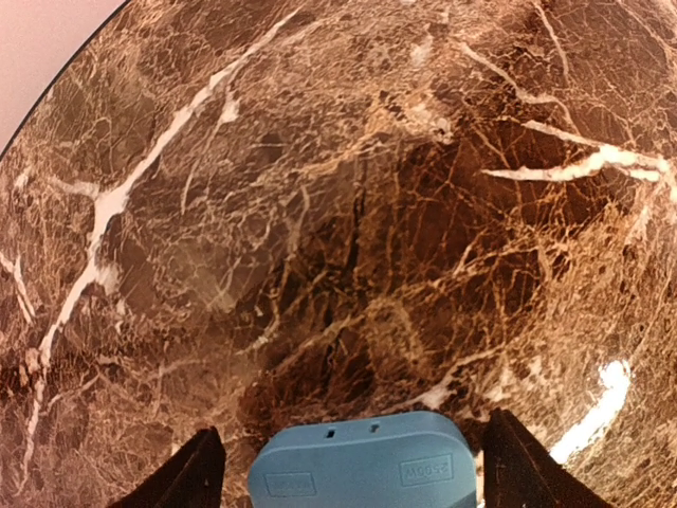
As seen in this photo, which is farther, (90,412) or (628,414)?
(90,412)

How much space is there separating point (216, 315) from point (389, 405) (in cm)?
6.0

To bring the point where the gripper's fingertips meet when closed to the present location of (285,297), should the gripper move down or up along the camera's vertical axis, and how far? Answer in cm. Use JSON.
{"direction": "up", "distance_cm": 4.1}

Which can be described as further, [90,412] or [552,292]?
[90,412]

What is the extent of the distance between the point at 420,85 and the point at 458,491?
0.121 m

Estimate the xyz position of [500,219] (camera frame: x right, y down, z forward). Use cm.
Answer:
(5.1, -1.1, 9.9)

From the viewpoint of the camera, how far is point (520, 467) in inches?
2.58

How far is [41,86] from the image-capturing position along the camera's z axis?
0.135 metres

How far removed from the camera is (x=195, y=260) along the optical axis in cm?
11.2

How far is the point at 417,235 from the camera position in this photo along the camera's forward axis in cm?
10.2

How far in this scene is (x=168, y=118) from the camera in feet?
0.382

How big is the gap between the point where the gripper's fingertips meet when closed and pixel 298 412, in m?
0.018

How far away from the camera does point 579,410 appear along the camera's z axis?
92 millimetres

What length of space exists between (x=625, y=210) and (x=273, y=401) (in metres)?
0.132

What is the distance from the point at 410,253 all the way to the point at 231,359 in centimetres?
6.4

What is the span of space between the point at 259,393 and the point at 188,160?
80 mm

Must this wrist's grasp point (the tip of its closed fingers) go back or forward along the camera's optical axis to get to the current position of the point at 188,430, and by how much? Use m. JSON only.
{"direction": "forward", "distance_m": 0.017}

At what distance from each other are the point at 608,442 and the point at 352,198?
12.3 cm

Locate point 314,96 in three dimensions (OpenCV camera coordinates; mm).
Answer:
(-5, -51, 109)

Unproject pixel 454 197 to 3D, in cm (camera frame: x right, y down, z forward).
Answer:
(3.6, -1.7, 10.1)

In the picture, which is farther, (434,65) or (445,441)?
(434,65)

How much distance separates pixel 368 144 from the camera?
0.106m

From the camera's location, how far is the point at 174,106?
116mm

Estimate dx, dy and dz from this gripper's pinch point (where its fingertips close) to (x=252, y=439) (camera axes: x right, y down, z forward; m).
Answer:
(-0.028, 0.006, 0.014)

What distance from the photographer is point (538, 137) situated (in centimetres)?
9.8
